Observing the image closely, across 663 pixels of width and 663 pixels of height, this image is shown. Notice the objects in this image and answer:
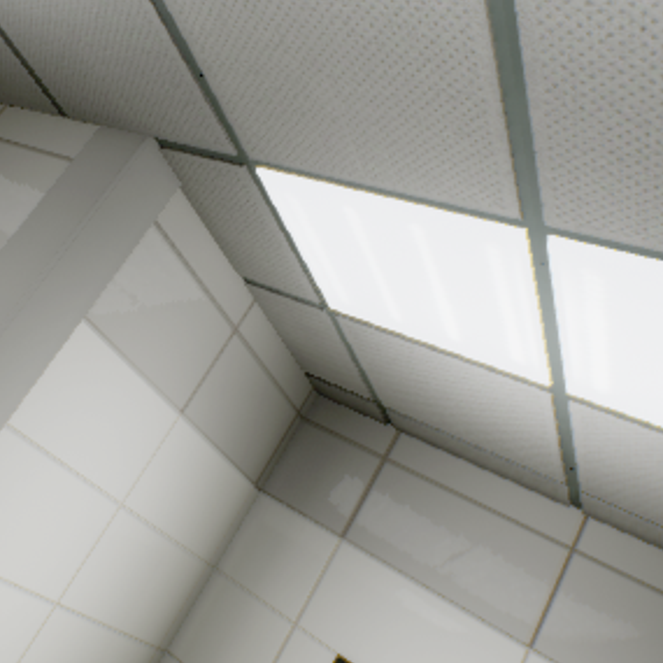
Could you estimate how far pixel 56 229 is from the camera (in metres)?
2.66

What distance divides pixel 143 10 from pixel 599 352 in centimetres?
176

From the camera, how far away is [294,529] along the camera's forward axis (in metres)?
4.34

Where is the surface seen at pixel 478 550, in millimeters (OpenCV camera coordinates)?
(674, 1063, 4059)

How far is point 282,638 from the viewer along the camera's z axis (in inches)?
160

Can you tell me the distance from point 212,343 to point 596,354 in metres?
1.75

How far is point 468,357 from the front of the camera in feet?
10.1

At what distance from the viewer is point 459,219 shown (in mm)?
2262

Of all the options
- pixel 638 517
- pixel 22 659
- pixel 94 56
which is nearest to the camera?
pixel 94 56

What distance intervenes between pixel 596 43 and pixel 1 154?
2.53 meters

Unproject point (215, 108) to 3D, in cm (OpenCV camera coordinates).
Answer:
(-39, -75, 239)

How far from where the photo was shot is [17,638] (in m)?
3.11

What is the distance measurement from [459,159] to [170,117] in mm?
1098

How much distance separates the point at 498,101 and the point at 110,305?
1791mm

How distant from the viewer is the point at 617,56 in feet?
4.96

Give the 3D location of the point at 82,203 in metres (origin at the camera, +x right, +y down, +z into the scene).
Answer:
(-0.96, -0.49, 2.69)

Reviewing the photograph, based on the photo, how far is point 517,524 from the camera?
160 inches

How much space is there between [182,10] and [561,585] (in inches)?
124

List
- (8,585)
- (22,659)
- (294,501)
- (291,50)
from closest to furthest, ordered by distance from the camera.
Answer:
(291,50) → (8,585) → (22,659) → (294,501)

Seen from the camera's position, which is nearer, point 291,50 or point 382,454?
point 291,50

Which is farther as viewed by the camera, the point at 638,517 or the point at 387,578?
the point at 387,578

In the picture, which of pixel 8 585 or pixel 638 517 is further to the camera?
pixel 638 517

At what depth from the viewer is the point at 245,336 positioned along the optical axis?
384 centimetres
